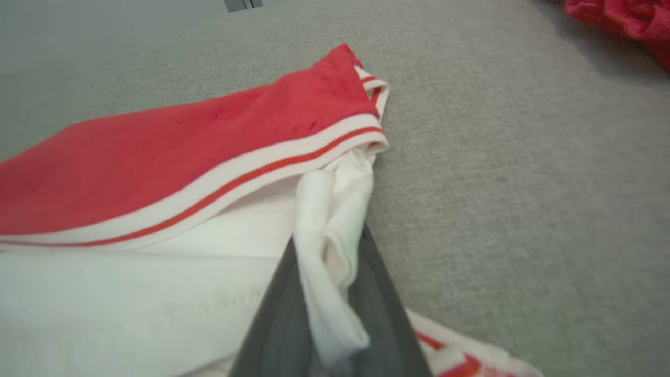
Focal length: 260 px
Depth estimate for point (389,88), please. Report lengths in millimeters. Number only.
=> 129
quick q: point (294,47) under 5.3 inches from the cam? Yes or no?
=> No.
